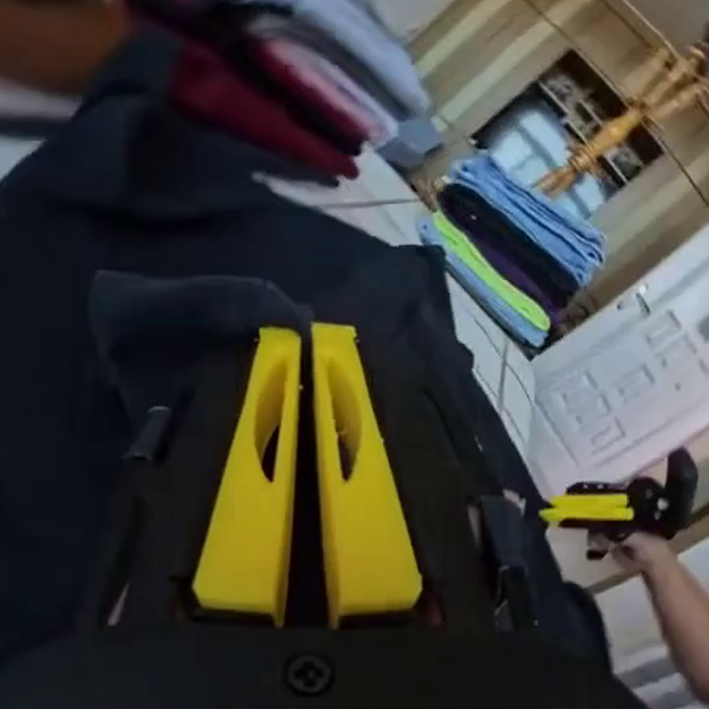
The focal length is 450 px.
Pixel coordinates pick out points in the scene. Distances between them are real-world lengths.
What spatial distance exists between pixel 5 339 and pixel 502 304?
1.168m

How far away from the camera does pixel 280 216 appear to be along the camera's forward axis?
0.516 meters

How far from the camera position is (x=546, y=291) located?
1.176 metres

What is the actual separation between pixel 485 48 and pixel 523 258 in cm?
410.5

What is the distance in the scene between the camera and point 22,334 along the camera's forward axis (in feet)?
0.706

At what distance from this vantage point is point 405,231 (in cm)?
108.9

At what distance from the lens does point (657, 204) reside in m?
3.752

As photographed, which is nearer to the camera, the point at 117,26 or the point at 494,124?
the point at 117,26

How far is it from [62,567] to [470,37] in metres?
5.235

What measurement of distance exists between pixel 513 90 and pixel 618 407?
3.245 meters

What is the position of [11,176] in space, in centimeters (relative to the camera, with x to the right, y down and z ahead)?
(-24.7, -13.0, 24.4)

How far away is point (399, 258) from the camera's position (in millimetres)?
682

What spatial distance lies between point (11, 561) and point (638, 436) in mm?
3532

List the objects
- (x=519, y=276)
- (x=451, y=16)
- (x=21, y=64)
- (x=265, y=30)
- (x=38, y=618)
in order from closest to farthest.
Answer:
1. (x=38, y=618)
2. (x=21, y=64)
3. (x=265, y=30)
4. (x=519, y=276)
5. (x=451, y=16)

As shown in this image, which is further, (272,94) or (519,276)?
(519,276)

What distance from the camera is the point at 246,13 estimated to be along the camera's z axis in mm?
361

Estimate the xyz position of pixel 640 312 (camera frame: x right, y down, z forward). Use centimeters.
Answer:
(191.4, -25.4, 265.4)

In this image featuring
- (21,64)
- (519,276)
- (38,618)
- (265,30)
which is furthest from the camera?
(519,276)

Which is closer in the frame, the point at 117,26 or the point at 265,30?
the point at 117,26

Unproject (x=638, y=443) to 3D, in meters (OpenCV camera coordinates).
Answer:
(2.074, 0.652, 2.873)

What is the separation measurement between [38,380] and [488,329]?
3.439ft

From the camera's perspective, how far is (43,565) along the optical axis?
0.542 ft

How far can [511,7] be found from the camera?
3.631 meters
